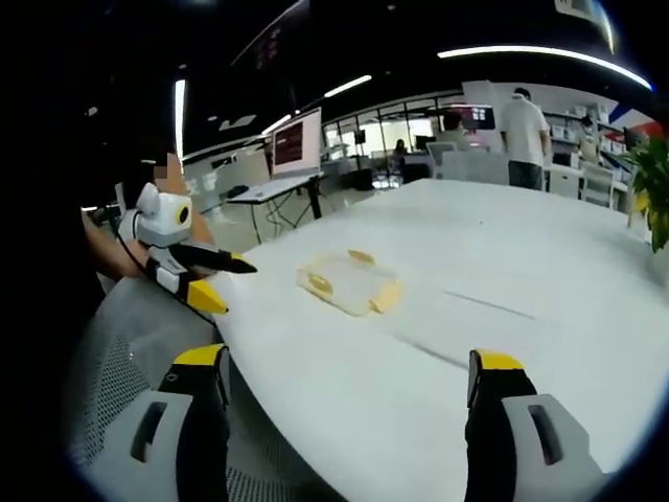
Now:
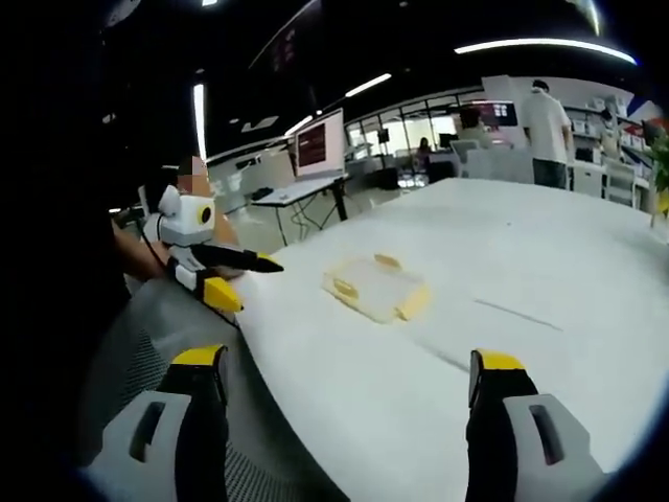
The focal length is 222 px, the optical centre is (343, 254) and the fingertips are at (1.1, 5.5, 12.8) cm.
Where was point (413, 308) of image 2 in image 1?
[387, 301]
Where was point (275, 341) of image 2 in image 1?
[250, 337]
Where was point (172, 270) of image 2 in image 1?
[153, 272]
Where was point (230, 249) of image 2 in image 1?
[205, 249]
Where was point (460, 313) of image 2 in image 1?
[434, 305]
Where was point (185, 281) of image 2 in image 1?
[167, 284]
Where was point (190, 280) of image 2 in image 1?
[173, 283]
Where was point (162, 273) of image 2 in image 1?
[139, 273]
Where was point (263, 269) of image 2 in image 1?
[238, 270]
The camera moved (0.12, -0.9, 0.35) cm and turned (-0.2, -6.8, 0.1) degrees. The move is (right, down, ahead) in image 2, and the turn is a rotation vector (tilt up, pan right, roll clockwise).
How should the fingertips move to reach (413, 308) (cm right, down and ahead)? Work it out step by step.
Same point in image 1: (387, 301)
Lens distortion: small
Corrected for the turn = (387, 301) rotated by (0.2, 6.8, -0.1) degrees = (415, 302)
Parallax in y = 302 - 308 = -6 px, too small to triangulate
Depth by eye ≈ 28.6 cm
Right of the camera ≈ 9.7 cm
Down from the camera ≈ 7.4 cm
Offset = (right, down, depth) - fingertips = (9.7, 7.4, 28.6) - (1.1, 5.5, 12.8) = (8.6, 1.9, 15.8) cm
Between the fingers? no
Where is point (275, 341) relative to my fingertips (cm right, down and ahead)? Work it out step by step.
Same point in image 1: (250, 337)
Lens distortion: too large to triangulate
Depth by eye ≈ 29.7 cm
Right of the camera ≈ -9.9 cm
Down from the camera ≈ 12.7 cm
Offset = (right, down, depth) - fingertips = (-9.9, 12.7, 29.7) - (1.1, 5.5, 12.8) = (-11.0, 7.2, 16.9) cm
Between the fingers? no
